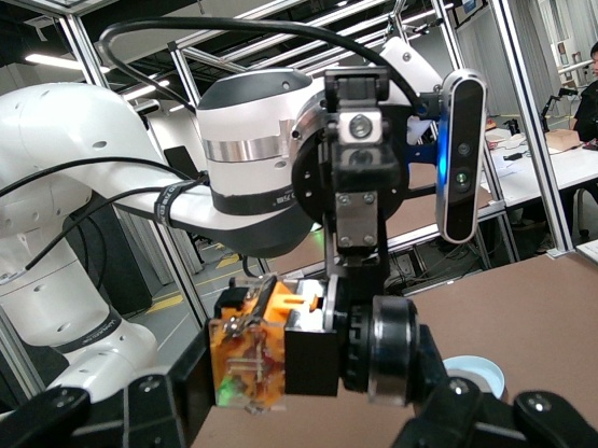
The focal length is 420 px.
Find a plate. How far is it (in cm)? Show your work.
Pixel: (480, 366)
Opposite edges: (454, 357), (505, 385)
Apparent size = sqrt((505 - 454)^2 + (385 - 357)^2) = 58 px
Real size: about 12.8 cm
Distance from the camera = focal length * real size / apparent size = 420 * 12.8 / 58 = 92.7 cm
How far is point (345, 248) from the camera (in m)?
0.212
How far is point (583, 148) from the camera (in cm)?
245.3
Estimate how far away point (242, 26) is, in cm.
23.0
